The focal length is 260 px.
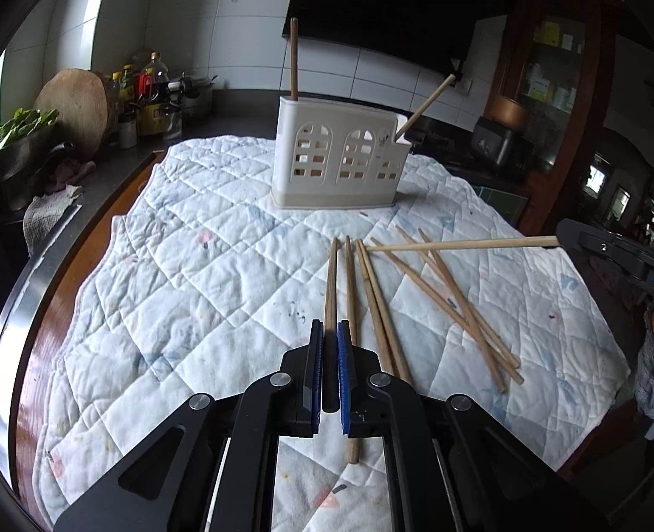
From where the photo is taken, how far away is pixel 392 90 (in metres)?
1.04

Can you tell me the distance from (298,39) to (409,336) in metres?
1.20

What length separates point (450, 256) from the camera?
32.7 centimetres

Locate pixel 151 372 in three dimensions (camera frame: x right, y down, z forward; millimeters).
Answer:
(-129, 79, 149)

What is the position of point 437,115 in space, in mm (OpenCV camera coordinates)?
(602, -819, 1167)

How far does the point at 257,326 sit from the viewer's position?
0.20m

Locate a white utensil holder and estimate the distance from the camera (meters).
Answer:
(341, 157), 0.315 meters

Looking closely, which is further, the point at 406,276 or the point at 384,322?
the point at 406,276

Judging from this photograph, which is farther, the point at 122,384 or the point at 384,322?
the point at 384,322

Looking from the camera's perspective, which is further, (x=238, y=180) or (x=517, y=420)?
(x=238, y=180)

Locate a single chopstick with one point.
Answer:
[331,280]

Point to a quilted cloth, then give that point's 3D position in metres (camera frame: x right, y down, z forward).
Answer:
(192,285), at (-0.125, 0.018, 0.220)

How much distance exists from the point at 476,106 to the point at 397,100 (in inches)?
21.46

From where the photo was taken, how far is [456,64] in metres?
0.92

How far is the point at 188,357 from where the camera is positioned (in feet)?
0.55

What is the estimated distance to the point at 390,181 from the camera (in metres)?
0.38

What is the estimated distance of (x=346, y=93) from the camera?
102.4 cm

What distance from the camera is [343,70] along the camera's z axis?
37.09 inches

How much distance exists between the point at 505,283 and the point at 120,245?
49.7 centimetres

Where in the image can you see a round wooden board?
[73,102]

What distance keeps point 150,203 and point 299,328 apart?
29.5 centimetres
